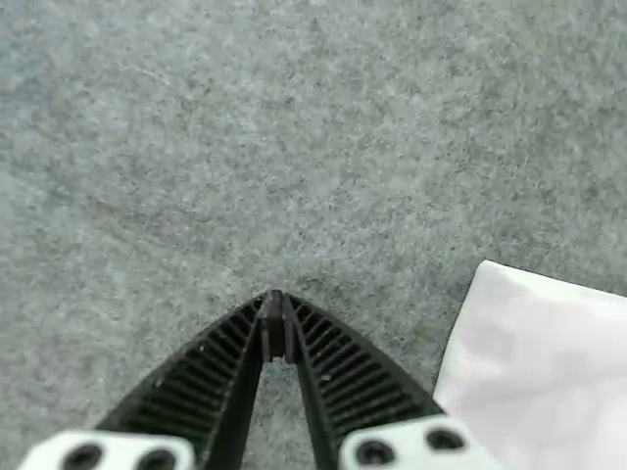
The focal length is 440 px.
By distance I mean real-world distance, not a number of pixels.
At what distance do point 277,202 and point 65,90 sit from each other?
0.075 meters

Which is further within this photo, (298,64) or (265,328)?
(298,64)

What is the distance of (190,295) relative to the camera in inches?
5.54

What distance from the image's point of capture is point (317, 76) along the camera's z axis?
0.486 feet

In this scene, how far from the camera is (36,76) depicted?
13.9cm

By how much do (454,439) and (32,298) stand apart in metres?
0.124

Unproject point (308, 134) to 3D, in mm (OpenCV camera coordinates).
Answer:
(1, -32, 147)

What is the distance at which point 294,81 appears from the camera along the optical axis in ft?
0.483

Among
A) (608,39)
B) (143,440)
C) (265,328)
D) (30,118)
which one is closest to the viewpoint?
(143,440)

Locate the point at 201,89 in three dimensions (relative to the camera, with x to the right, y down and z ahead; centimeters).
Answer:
(-3.3, -4.5, 14.4)

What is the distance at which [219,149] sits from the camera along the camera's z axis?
0.471 ft

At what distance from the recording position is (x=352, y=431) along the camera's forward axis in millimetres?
77

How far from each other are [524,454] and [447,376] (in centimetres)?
3.8

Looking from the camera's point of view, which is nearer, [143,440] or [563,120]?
[143,440]

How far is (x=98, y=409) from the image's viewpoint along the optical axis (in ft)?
0.448

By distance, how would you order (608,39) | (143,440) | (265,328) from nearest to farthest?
(143,440), (265,328), (608,39)

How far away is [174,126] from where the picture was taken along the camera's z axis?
14.2 cm

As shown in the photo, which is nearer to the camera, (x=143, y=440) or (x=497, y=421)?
(x=143, y=440)

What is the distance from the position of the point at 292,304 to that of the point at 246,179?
0.045 metres

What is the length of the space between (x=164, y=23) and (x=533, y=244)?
0.469 ft

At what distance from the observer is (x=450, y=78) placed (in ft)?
0.502

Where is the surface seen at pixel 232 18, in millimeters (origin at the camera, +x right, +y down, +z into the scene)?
(-23, -69, 146)

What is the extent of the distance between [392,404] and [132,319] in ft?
0.291
